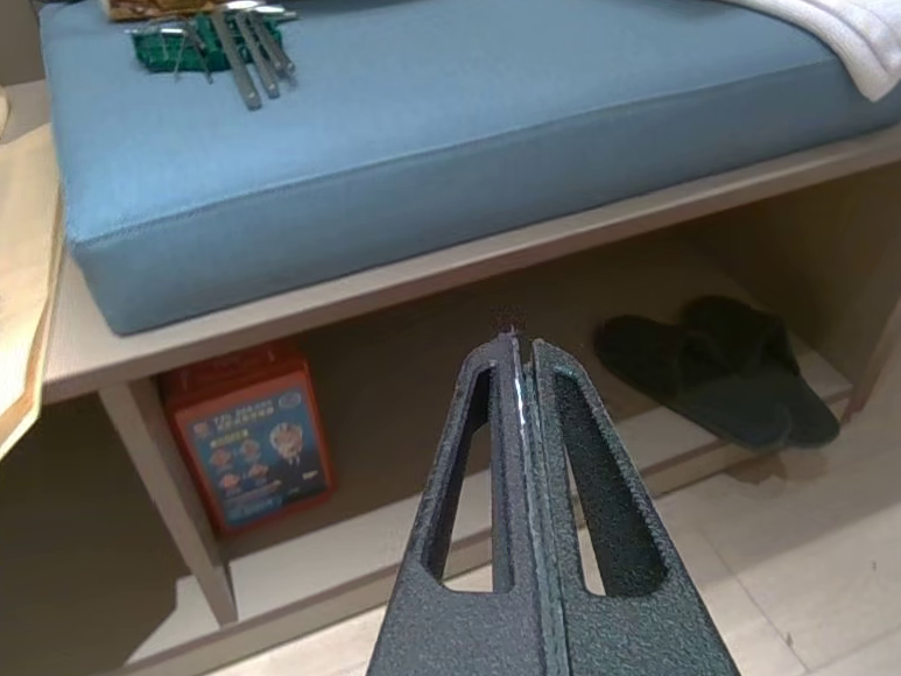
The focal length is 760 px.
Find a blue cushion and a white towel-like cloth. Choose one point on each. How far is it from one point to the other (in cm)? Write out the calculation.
Blue cushion: at (516, 96), depth ≈ 55.8 cm
White towel-like cloth: at (874, 18), depth ≈ 61.9 cm
Offset in the image plane ≈ 31.2 cm
Depth offset = 61.9 - 55.8 = 6.1 cm
Distance = √(offset in the image plane² + depth offset²) = √(31.2² + 6.1²) = 31.8 cm
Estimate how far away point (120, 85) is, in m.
0.569
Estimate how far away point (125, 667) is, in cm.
72.6
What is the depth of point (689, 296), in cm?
107.1
